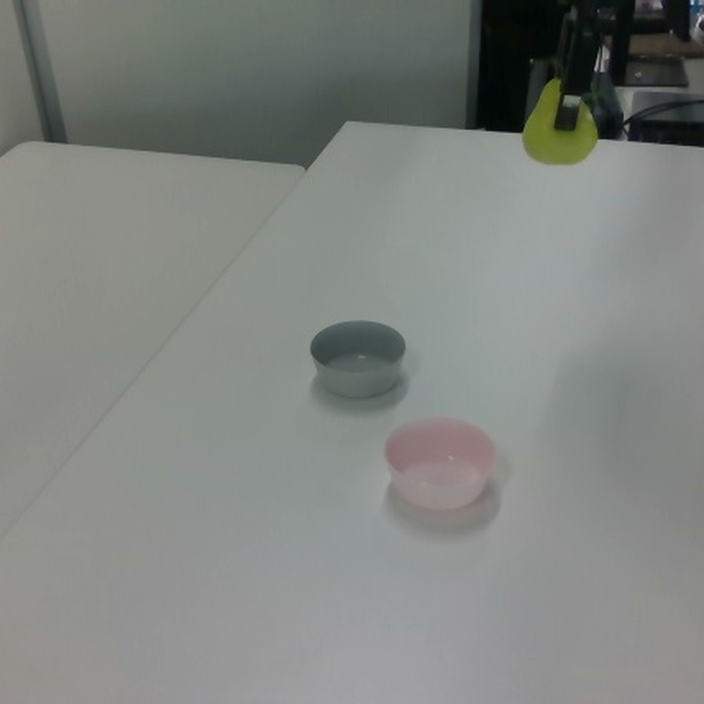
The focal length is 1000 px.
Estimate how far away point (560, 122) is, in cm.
105.7
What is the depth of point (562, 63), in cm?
103.7
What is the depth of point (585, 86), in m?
1.02
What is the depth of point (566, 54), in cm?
104.4
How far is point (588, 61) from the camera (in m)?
1.00
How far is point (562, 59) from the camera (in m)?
1.04
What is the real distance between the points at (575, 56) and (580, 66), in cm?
1.2
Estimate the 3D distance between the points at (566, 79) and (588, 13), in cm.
6.6
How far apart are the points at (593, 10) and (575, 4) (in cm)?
1.9
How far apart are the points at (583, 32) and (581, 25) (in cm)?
1.6
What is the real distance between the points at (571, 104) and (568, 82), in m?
0.04
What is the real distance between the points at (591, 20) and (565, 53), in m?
0.04
